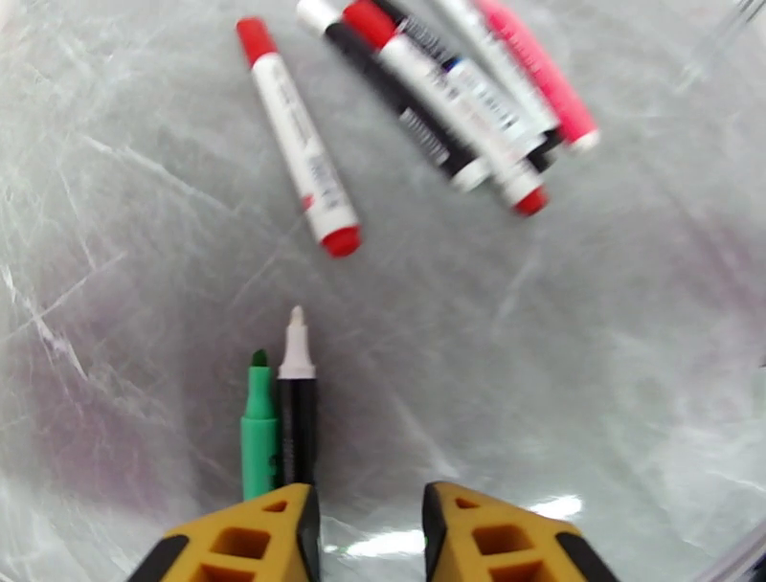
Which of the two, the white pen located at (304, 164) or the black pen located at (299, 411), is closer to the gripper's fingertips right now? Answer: black pen
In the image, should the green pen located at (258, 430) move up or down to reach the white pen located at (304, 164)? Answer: up
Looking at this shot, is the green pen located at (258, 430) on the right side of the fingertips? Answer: no
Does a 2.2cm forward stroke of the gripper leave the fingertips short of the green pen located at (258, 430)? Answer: yes
